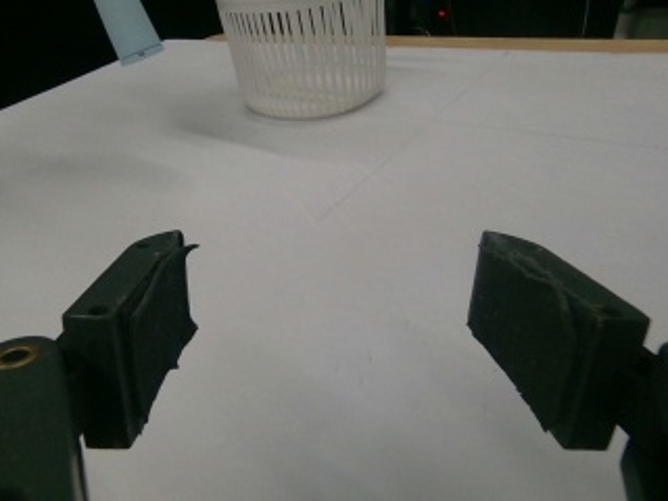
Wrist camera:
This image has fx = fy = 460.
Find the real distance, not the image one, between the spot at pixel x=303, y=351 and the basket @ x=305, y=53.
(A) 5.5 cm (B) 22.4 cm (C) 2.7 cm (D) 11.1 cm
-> B
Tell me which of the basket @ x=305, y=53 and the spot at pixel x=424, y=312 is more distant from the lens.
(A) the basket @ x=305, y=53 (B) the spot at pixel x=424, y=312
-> A
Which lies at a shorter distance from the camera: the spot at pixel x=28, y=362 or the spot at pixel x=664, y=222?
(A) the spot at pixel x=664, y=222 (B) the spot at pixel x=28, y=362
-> B
